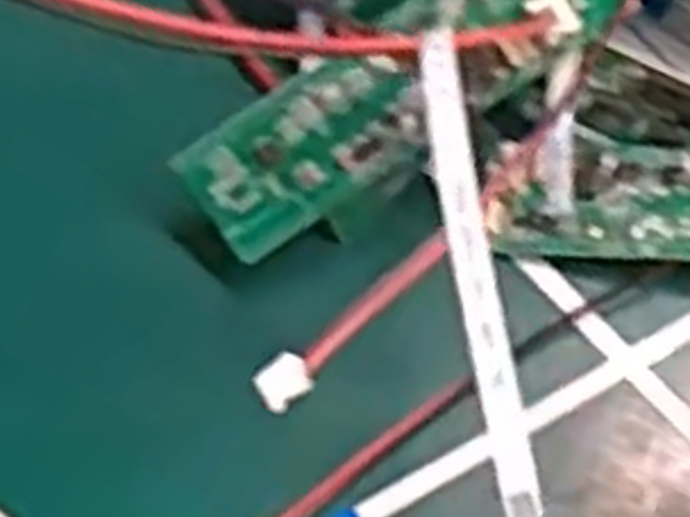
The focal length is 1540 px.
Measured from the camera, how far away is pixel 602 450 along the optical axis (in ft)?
0.92

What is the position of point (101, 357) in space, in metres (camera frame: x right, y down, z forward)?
(-0.045, 0.019, 0.293)

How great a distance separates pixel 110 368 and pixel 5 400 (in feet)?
0.07

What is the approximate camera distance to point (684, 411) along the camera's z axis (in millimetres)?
281

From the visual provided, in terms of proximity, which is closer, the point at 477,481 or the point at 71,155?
the point at 477,481

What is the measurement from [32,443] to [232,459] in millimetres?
37

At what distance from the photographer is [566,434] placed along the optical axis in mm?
283

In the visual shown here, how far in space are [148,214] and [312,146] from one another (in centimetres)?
4.3

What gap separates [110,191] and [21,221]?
0.059 ft

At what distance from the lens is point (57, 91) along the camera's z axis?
0.31m

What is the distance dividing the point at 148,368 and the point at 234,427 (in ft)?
0.07

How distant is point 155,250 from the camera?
29.9cm

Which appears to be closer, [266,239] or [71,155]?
[266,239]

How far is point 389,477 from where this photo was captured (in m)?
0.28

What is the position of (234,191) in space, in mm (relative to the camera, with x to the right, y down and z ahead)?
(-19, -12, 280)

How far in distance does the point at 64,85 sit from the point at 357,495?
0.10 m

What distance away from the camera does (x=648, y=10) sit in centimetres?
30.3

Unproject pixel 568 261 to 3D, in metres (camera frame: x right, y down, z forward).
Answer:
(0.043, 0.001, 0.292)

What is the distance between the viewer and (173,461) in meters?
0.28

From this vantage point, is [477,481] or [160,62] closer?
[477,481]

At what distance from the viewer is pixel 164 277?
0.30m
